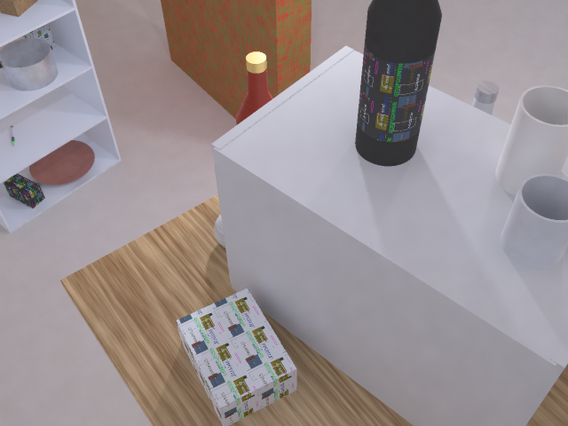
1. Need the farther of the spot at 117,30 and the box at 237,357 from the camera.
The spot at 117,30 is deeper.
2. Need the camera-distance difference: the spot at 477,37 minus the spot at 535,122. Report lengths in metres.
2.43 m, approximately.
3. Has the spot at 169,27 got more than 2 m of space between it and the camera?
Yes.
4. Of the spot at 277,23 and the spot at 103,148, which one is farther from the camera?
The spot at 103,148, I'd say.
5. Checking: how far is the spot at 287,327 from my camera right now, in metres?
Maybe 0.98 m.
6. How far is it from the box at 237,357 over to the spot at 117,30, in metres?
Approximately 2.66 m.
7. How far is it from the spot at 277,23 over to the spot at 477,37, in metres?
I get 1.41 m.
